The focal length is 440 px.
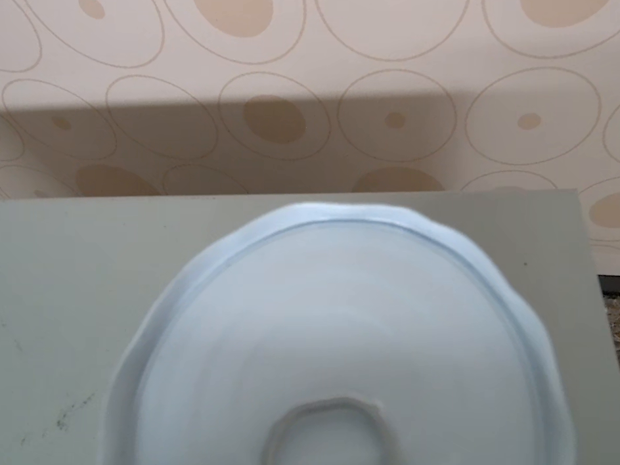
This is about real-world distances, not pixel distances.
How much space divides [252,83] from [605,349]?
0.323m

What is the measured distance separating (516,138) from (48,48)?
40.1cm

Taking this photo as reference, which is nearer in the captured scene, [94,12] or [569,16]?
[569,16]

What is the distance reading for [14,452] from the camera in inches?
5.72

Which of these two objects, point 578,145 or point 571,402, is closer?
point 571,402

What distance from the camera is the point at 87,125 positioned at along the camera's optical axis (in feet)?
1.511

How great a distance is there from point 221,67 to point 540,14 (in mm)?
240

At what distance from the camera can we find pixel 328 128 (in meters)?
0.404

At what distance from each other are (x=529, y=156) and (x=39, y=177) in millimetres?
543

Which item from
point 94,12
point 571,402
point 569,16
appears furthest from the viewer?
point 94,12

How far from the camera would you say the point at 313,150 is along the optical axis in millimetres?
432

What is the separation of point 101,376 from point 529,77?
325 mm

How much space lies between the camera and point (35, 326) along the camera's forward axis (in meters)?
0.168

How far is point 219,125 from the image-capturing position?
1.398 feet

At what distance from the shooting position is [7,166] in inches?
21.46

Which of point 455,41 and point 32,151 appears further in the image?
point 32,151

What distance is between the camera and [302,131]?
41.4cm

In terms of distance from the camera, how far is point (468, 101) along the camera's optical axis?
0.349 meters

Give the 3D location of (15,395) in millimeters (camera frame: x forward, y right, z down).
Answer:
(155, -96, 51)

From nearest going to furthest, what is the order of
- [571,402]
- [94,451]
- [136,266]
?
1. [571,402]
2. [94,451]
3. [136,266]

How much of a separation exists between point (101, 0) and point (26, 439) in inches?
11.78

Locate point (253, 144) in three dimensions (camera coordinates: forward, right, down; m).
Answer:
(0.441, -0.053, -0.081)

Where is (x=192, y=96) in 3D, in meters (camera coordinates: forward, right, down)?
(0.403, -0.102, -0.113)
